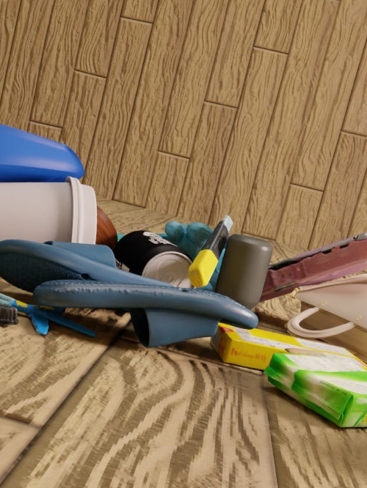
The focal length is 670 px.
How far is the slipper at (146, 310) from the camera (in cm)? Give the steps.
Edges: (36, 303), (257, 317)
Physical size across the view ≈ 21.1 cm
Size in pixels = √((257 − 36)² + (317 − 303)²) = 221 px
Depth = focal length × physical size ÷ size in pixels = 670 × 21.1 ÷ 221 = 64.0 cm
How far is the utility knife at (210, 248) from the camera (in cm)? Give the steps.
Edges: (229, 215), (193, 287)
Physical size across the view ≈ 10.2 cm
Size in pixels = √((229 − 193)² + (287 − 215)²) = 80 px
Depth = focal length × physical size ÷ size in pixels = 670 × 10.2 ÷ 80 = 85.4 cm
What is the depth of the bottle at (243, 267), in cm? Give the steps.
Edges: (256, 237), (238, 303)
Physical size across the view ≈ 8.7 cm
Size in pixels = √((256 − 238)² + (303 − 237)²) = 68 px
Depth = focal length × physical size ÷ size in pixels = 670 × 8.7 ÷ 68 = 85.7 cm
